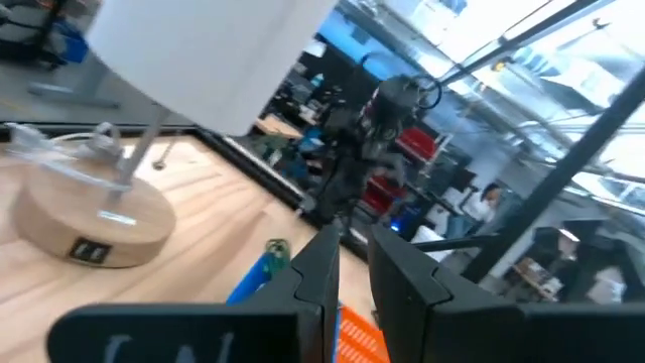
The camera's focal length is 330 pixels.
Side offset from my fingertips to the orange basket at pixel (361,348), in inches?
right: 1.4 inches
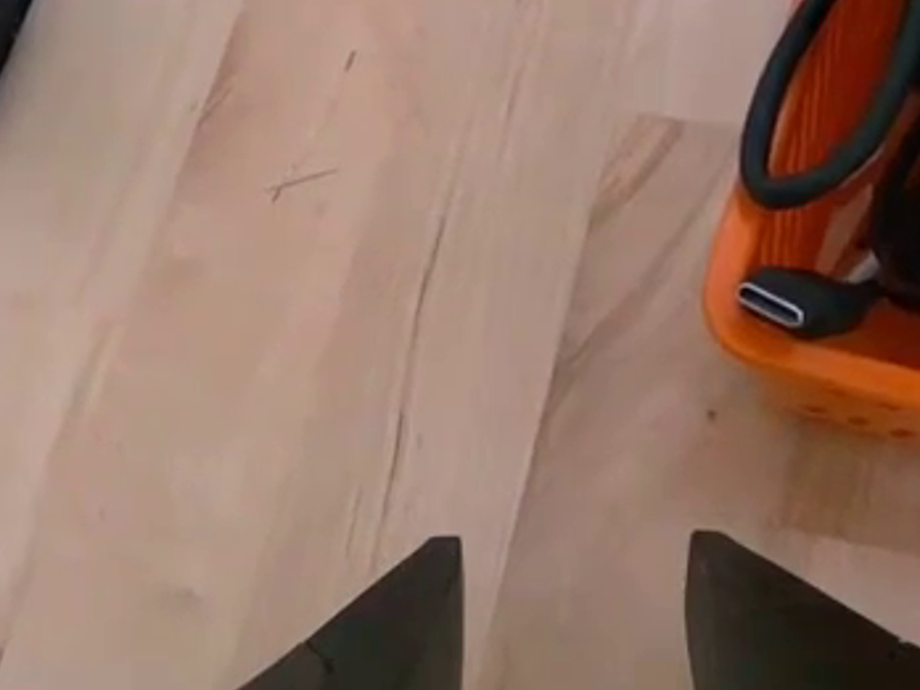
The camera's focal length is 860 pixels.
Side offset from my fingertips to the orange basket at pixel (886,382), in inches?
right: 1.4 inches
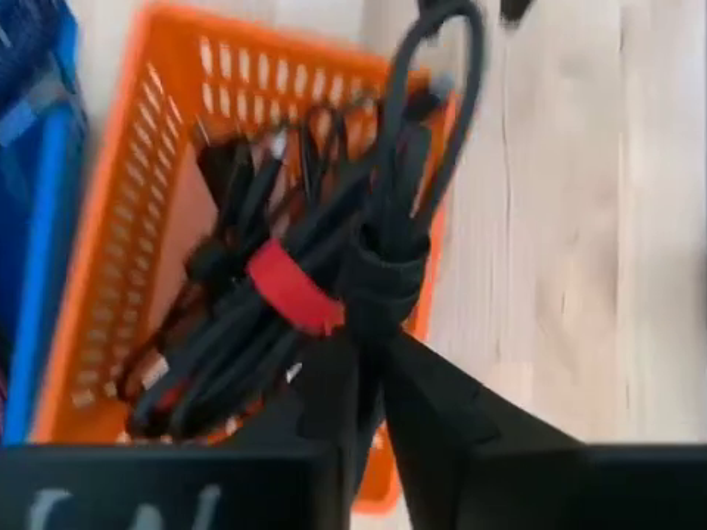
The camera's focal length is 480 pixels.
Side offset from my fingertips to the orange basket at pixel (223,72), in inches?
left: 2.0 inches
